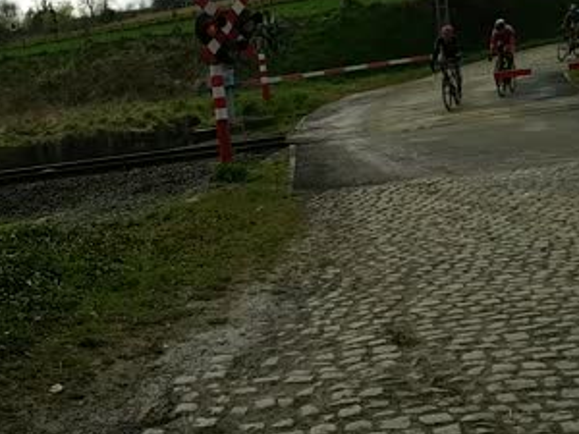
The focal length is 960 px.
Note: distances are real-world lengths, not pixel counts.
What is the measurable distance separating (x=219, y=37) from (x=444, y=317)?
339 inches

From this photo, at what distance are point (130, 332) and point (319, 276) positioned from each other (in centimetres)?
157

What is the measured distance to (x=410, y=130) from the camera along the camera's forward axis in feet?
51.7

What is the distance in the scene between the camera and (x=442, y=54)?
1707 cm

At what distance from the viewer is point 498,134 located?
1369 cm

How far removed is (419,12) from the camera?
39.6 m

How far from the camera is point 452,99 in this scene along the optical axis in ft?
59.1

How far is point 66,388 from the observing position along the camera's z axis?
479 centimetres

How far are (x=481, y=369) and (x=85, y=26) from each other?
45.3 meters

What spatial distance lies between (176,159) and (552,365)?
11184 millimetres

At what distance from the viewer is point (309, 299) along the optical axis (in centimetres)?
608

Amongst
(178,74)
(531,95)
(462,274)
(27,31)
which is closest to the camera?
(462,274)

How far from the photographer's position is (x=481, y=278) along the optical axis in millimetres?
6122

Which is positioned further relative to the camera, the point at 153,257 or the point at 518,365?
the point at 153,257

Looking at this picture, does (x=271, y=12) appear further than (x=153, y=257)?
Yes

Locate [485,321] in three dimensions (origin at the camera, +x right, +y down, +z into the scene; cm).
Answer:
(105, 56, 518)

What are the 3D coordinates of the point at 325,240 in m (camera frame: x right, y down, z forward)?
(0.30, 0.19, 7.97)

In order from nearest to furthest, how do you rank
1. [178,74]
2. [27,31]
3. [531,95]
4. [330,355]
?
[330,355] → [531,95] → [178,74] → [27,31]

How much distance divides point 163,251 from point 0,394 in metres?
3.29

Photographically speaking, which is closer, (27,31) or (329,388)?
(329,388)

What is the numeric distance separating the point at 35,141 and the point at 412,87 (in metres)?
10.5

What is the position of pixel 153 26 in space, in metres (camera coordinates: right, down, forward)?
(-6.24, -8.74, 44.14)

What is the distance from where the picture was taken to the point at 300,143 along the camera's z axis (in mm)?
15313
